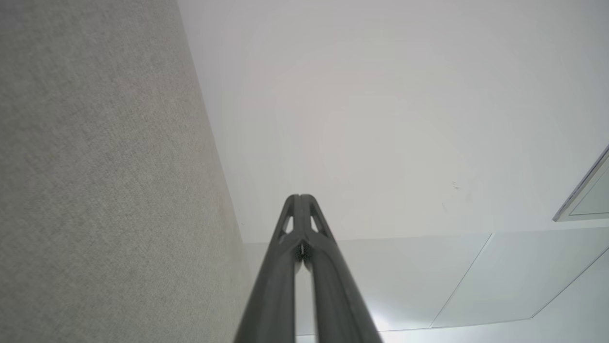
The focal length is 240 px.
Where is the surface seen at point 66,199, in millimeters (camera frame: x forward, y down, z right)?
(137, 18, -148)

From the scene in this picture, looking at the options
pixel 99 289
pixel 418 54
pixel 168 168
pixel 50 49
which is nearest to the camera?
pixel 50 49

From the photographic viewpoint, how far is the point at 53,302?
0.130 m

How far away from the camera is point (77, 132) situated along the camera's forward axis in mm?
144

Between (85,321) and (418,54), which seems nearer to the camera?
(85,321)

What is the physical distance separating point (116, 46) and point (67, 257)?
0.159m

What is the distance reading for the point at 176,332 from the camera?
25.7 cm

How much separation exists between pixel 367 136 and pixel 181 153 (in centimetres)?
39.4

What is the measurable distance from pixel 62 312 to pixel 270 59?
452mm

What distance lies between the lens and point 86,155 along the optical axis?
0.151 metres

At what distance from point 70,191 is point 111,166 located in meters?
0.036

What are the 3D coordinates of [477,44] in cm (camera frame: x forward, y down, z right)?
(42.0, -23.5, 32.0)

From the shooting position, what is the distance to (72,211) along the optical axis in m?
0.141

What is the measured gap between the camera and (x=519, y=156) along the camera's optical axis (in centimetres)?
55.9

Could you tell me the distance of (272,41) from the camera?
0.438 m

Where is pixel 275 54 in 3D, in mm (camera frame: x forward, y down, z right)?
(449, -229, -57)

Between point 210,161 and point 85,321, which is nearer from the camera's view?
point 85,321

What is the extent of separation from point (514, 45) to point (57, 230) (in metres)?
0.668

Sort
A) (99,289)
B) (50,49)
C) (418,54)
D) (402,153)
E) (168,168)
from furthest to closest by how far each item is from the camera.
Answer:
(402,153), (418,54), (168,168), (99,289), (50,49)

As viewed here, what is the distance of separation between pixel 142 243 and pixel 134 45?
0.583 ft

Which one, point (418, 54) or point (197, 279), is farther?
point (418, 54)

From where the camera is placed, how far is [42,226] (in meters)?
0.124

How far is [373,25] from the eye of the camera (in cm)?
41.7
